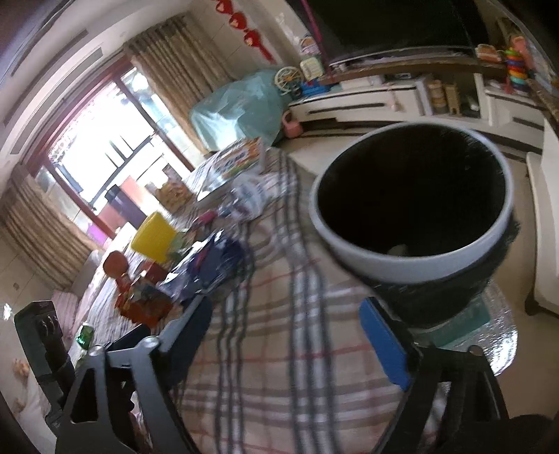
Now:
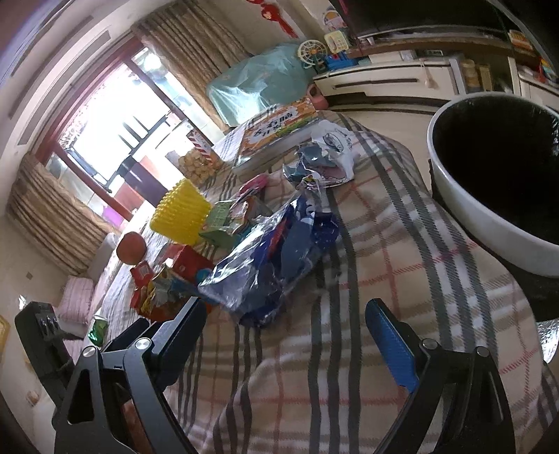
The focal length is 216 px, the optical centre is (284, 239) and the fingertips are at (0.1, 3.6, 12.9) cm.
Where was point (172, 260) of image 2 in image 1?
[145, 271]
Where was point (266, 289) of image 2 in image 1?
[195, 287]
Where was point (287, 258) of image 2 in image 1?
[207, 269]
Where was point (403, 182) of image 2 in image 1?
[285, 217]
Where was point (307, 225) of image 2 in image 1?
[218, 249]
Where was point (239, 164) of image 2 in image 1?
[198, 199]
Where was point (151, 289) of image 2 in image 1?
[131, 293]
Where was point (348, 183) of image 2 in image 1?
[257, 218]
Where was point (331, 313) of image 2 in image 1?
[234, 304]
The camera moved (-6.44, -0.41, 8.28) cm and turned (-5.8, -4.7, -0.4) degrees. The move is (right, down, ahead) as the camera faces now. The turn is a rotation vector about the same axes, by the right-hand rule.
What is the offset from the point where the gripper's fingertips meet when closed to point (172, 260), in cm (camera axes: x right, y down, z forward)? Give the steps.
Same point in image 1: (145, 271)
Lens distortion: too large to triangulate
Estimated depth ≈ 20.9 cm
Right of the camera ≈ -12.1 cm
Down from the camera ≈ 2.2 cm
From the fingertips = (right, down, depth) − fingertips = (-12.1, 2.2, 20.9) − (0.1, 3.6, 12.9) = (-12.2, -1.4, 8.0) cm
Between the fingers? no
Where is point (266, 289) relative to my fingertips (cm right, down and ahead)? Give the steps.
Same point in image 1: (195, 287)
Lens distortion: too large to triangulate
Estimated depth ≈ 13.6 cm
Right of the camera = (x − centre x) × depth / focal length = (266 − 284) × 13.6 / 216 = -1.1 cm
Down from the camera = (y − centre y) × depth / focal length = (289 − 239) × 13.6 / 216 = 3.1 cm
From the fingertips = (right, down, depth) − fingertips = (-1.1, 3.1, 13.6) − (0.1, 3.6, 12.9) = (-1.2, -0.5, 0.7) cm
Between the fingers? maybe
